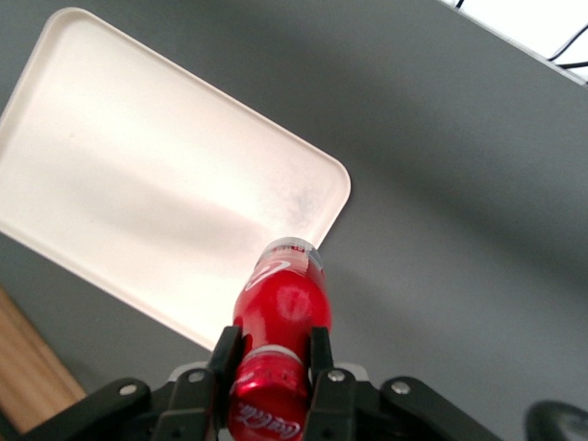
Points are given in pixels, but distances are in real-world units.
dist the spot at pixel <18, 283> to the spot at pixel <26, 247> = 1.9 in.
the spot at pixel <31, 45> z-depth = 16.1 in.
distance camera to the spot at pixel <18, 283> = 17.4 in.
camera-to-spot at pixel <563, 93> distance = 16.1 in.
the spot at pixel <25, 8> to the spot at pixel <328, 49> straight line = 13.3 in.
